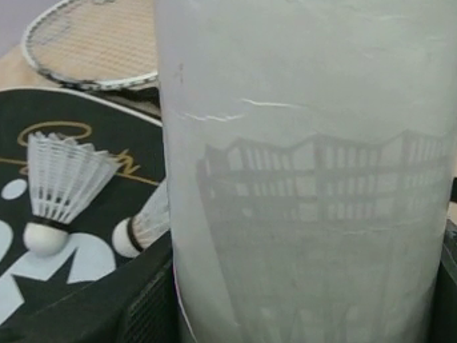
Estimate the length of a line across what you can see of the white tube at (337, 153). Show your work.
True size ≈ 4.8 cm
Opposite edges: (164, 153), (456, 153)
Size in the image = 456 − 164 = 292 px
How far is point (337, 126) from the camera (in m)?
0.08
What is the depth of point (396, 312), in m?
0.10
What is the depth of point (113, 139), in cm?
45.8
